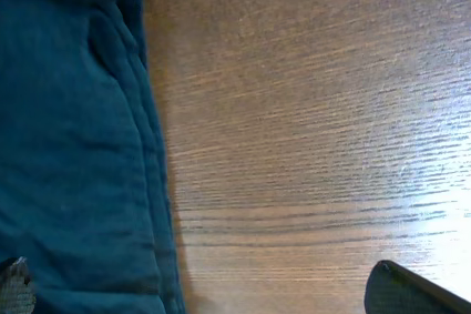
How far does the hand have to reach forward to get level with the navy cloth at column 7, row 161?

Still 0.132m.

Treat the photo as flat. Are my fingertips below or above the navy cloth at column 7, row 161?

In the photo, the fingertips are below the navy cloth at column 7, row 161.

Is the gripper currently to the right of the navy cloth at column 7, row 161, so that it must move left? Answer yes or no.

yes

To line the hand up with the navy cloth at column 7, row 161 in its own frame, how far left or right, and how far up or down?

You'd move 0.124m left and 0.033m down.

